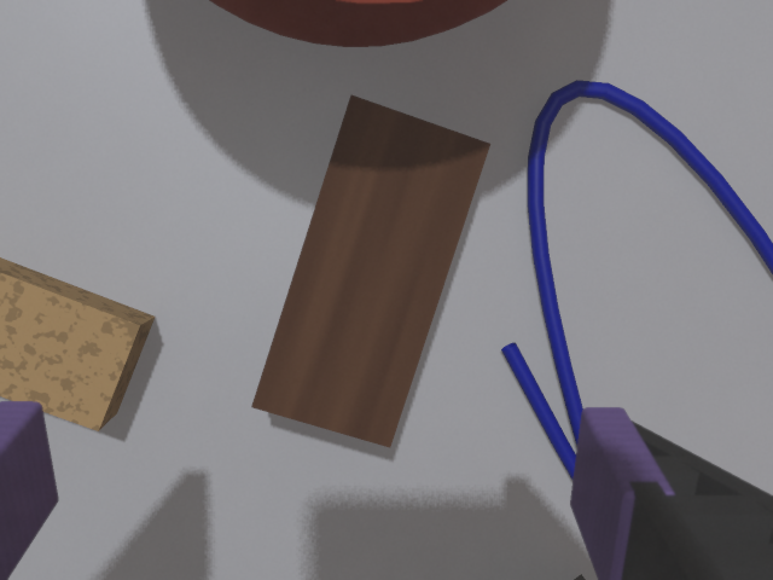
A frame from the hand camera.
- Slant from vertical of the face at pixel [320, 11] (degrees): 1°
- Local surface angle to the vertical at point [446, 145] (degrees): 90°
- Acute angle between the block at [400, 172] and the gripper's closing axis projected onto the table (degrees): 73°
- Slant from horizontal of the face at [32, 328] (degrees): 0°
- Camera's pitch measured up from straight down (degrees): 8°
